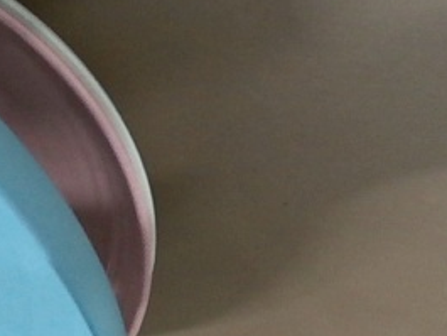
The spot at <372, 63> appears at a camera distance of 7.8 in.
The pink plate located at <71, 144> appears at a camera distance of 7.3 in.
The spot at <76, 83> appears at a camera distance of 6.7 in.
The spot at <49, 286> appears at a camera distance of 6.4 in.
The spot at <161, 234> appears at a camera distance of 9.3 in.
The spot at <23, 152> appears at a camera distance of 5.2 in.
